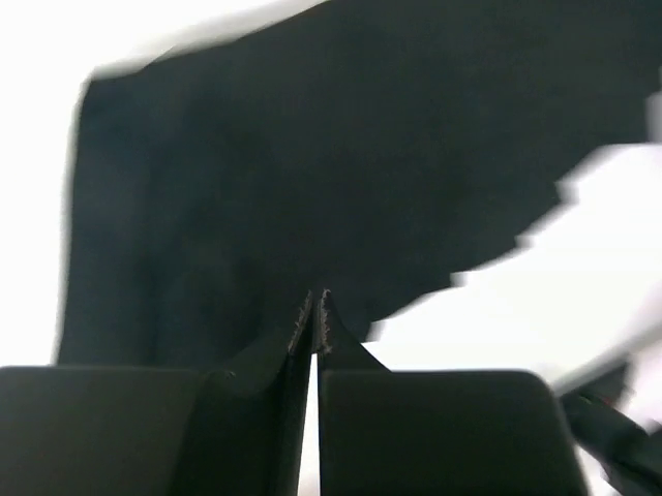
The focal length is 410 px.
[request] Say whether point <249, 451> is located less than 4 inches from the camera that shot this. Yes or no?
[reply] yes
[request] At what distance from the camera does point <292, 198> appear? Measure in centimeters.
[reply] The camera is 25.6 centimeters from point <292, 198>.
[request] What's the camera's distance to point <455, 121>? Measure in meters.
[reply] 0.285 meters or so.
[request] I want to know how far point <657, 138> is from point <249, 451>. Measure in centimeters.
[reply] Around 48.8 centimeters.
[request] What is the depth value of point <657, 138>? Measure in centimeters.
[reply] The camera is 38.9 centimeters from point <657, 138>.
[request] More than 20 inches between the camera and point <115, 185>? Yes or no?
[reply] no
